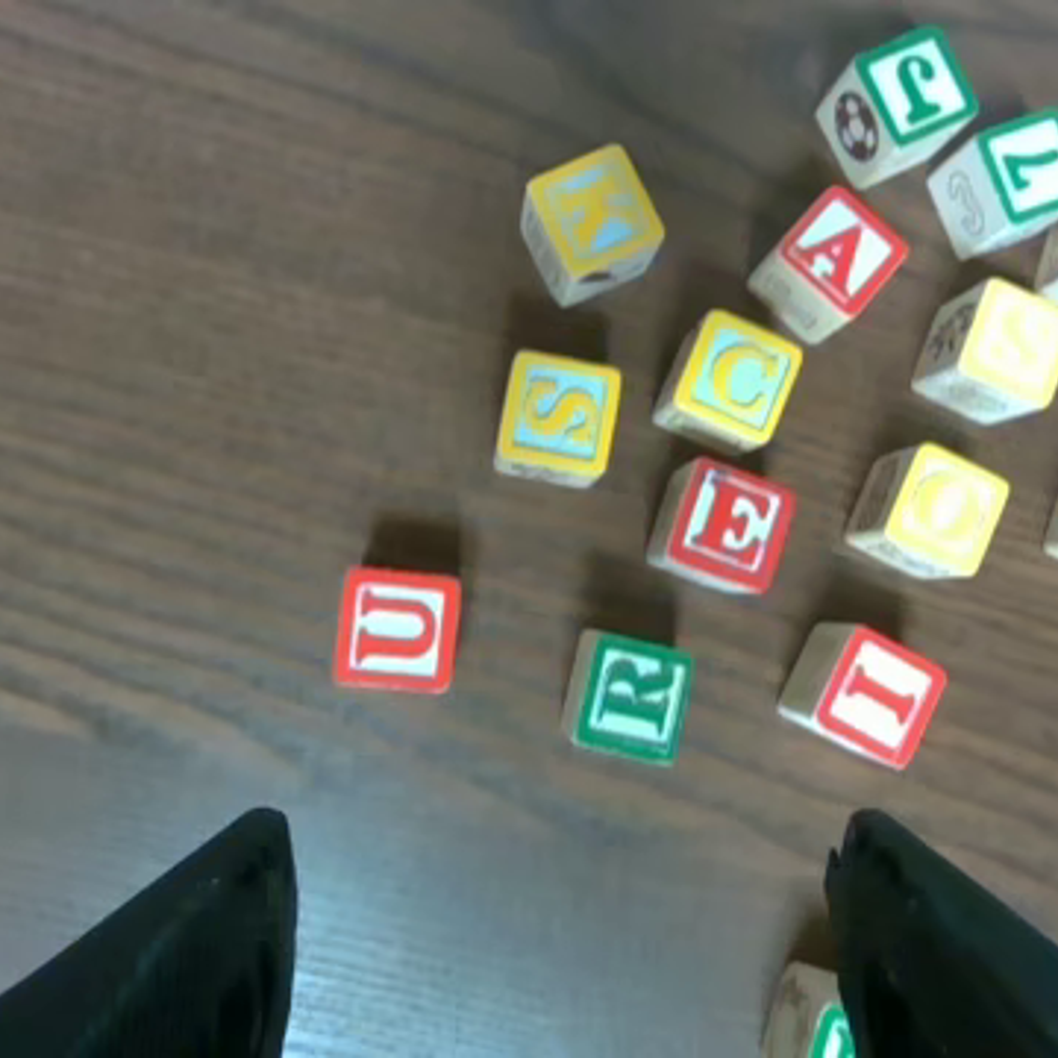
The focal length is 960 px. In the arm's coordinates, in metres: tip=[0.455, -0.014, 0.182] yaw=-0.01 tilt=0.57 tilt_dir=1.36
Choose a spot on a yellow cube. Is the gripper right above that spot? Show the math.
Yellow cube: at (736, 371)
Spot straight below the gripper: (472, 708)
Error right in the image: about 0.070 m
Error up in the image: about 0.095 m
Image right, in the arm's axes = (cos(yaw), sin(yaw)) = (cos(-0.01), sin(-0.01)) = (1.000, -0.010)
Image up, in the arm's axes = (-sin(yaw), cos(yaw)) = (0.010, 1.000)
Move = error right * image right + error up * image up = 0.070 * (1.000, -0.010) + 0.095 * (0.010, 1.000) = (0.071, 0.094) m
Target = tip + move = (0.455, -0.014) + (0.071, 0.094) = (0.526, 0.080) m
Distance to move = sqrt(0.071^2 + 0.094^2) = 0.118 m
Lined up (within 0.02 m)? 0.118 >= 0.02, so no
